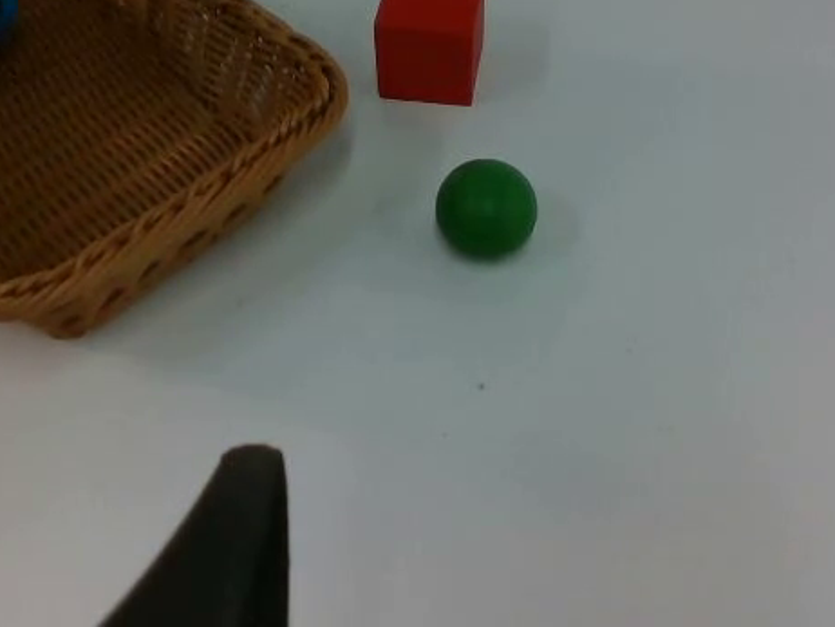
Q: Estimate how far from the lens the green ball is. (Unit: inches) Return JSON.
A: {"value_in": 17.9}
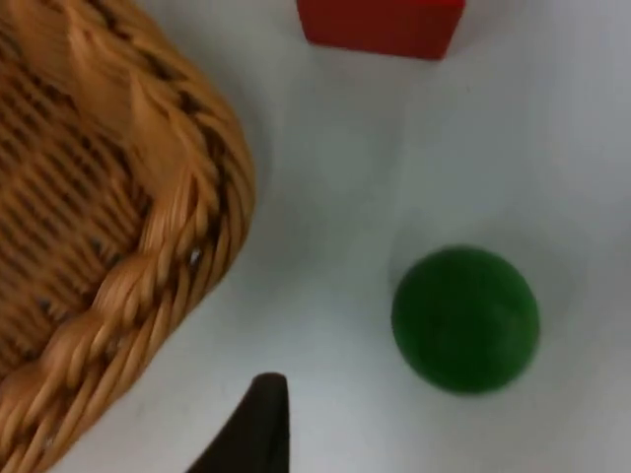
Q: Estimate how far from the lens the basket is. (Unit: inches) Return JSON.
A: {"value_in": 7.9}
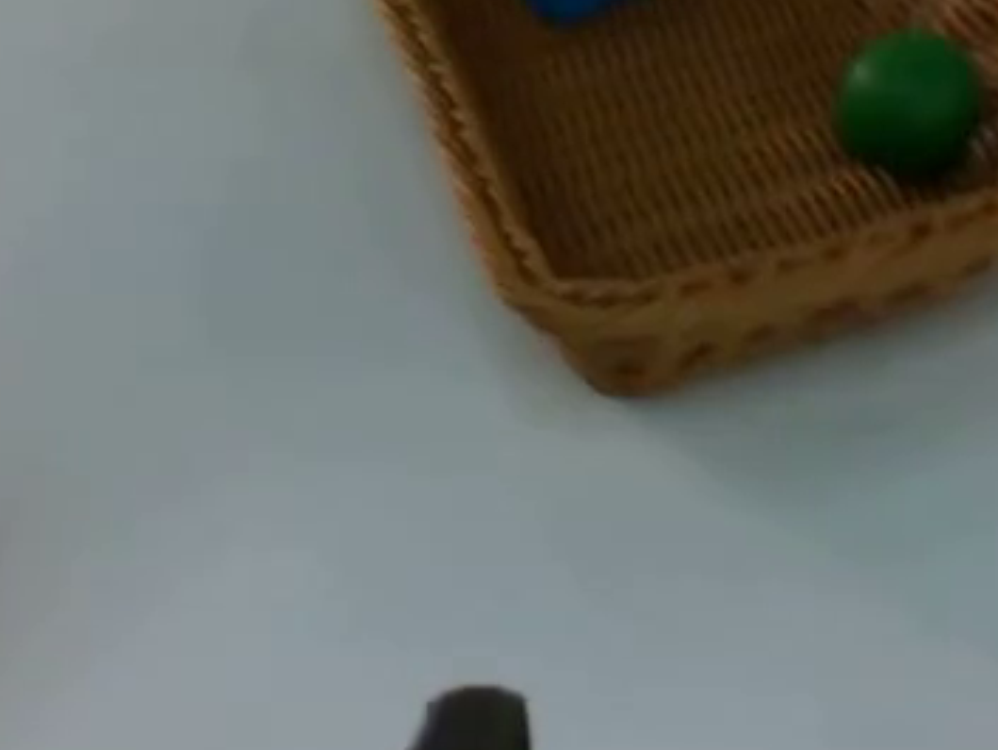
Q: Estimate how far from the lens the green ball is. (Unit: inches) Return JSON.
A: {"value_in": 20.1}
